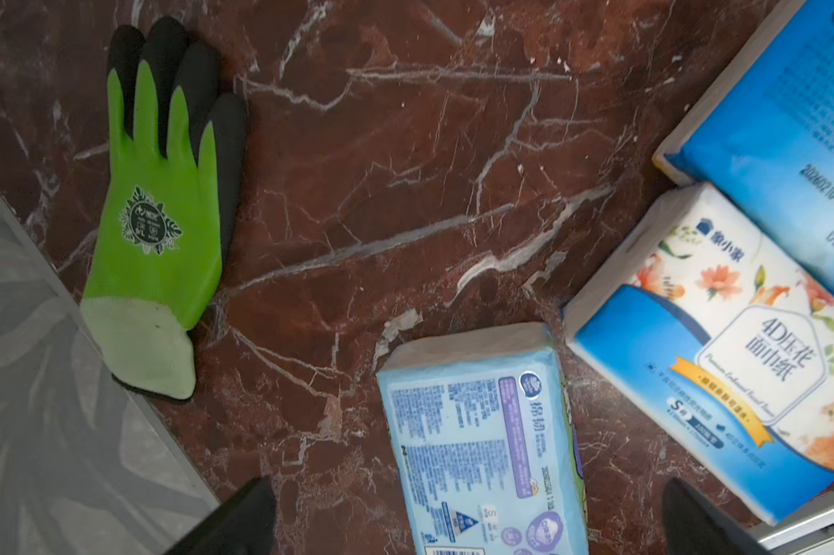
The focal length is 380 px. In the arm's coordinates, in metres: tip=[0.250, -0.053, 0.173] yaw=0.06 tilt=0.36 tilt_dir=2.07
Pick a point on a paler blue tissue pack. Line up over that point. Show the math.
Paler blue tissue pack: pixel (472, 390)
Spot straight below the gripper: (505, 352)
Gap right in the picture ≈ -0.017 m
Gap up in the picture ≈ -0.018 m
Picture right, in the arm's axes = (cos(yaw), sin(yaw)) = (cos(0.06), sin(0.06)) = (0.998, 0.060)
Picture up, in the arm's axes = (-sin(yaw), cos(yaw)) = (-0.060, 0.998)
Move = gap right · picture right + gap up · picture up = -0.017 · (0.998, 0.060) + (-0.018) · (-0.060, 0.998) = (-0.016, -0.019) m
Goal = tip + move = (0.250, -0.053) + (-0.016, -0.019) = (0.234, -0.072) m
Length of the move = √((-0.016)² + (-0.019)²) = 0.025 m
Lined up to begin with (within 0.02 m)? 0.025 ≥ 0.02, so no
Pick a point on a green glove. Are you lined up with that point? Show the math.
Green glove: pixel (176, 129)
Spot straight below the gripper: (505, 352)
Gap right in the picture ≈ -0.215 m
Gap up in the picture ≈ 0.120 m
Picture right, in the arm's axes = (cos(yaw), sin(yaw)) = (cos(0.06), sin(0.06)) = (0.998, 0.060)
Picture up, in the arm's axes = (-sin(yaw), cos(yaw)) = (-0.060, 0.998)
Move = gap right · picture right + gap up · picture up = -0.215 · (0.998, 0.060) + 0.120 · (-0.060, 0.998) = (-0.222, 0.107) m
Goal = tip + move = (0.250, -0.053) + (-0.222, 0.107) = (0.028, 0.054) m
Length of the move = √((-0.222)² + 0.107²) = 0.246 m
Lined up (within 0.02 m)? 0.246 ≥ 0.02, so no
